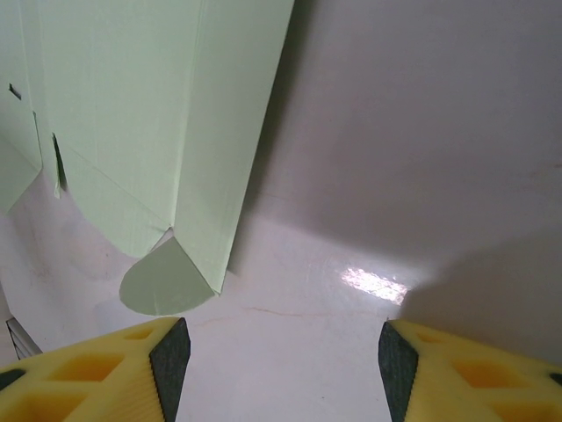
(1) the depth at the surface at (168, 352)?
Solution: about 3.1 inches
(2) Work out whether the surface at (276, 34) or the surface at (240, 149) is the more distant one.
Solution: the surface at (240, 149)
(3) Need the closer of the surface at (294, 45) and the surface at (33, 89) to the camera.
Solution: the surface at (294, 45)
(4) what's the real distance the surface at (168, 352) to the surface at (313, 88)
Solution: about 3.0 inches
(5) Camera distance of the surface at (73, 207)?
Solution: about 8.7 inches
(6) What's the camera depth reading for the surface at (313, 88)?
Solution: about 3.6 inches
